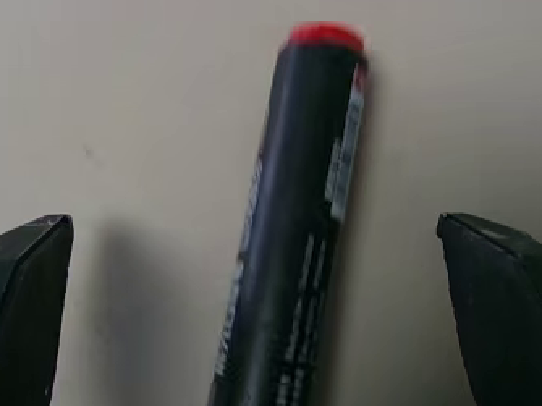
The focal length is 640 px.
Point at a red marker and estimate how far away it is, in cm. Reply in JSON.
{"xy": [290, 253], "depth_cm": 11.3}
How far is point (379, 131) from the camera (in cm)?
12.4
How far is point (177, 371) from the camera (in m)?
0.119
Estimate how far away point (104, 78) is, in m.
0.135
